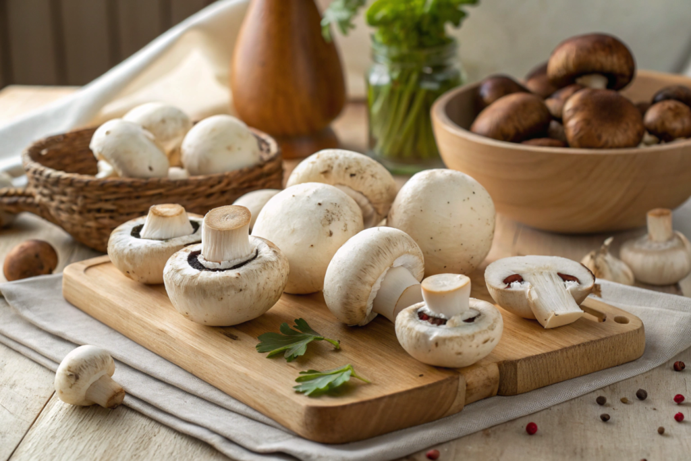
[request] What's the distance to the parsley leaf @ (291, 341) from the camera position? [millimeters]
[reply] 456 mm
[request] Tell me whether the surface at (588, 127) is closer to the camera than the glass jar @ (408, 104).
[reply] yes
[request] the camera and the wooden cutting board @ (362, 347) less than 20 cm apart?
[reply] no
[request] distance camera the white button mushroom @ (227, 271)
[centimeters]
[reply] 46.2 cm
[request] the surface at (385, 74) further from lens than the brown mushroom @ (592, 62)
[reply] yes
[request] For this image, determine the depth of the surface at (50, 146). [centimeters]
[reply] 64.2 cm
